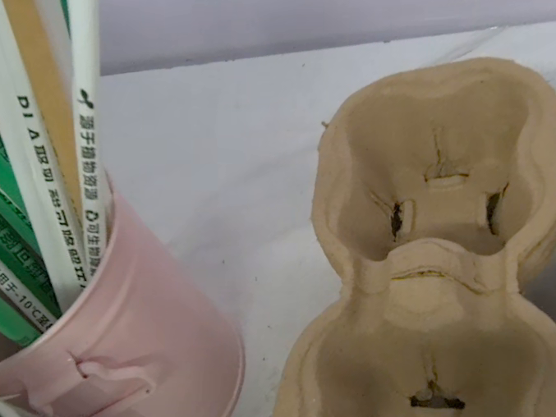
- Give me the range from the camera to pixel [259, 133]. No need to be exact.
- about 39 centimeters
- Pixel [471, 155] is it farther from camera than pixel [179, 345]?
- yes
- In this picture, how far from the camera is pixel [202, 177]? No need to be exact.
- about 38 centimeters
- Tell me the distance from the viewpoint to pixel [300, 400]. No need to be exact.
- about 20 centimeters
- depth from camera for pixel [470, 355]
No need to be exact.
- about 20 centimeters
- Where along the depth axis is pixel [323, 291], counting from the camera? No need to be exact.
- about 30 centimeters
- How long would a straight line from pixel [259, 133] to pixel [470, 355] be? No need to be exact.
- about 23 centimeters
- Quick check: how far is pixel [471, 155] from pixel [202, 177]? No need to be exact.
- about 18 centimeters
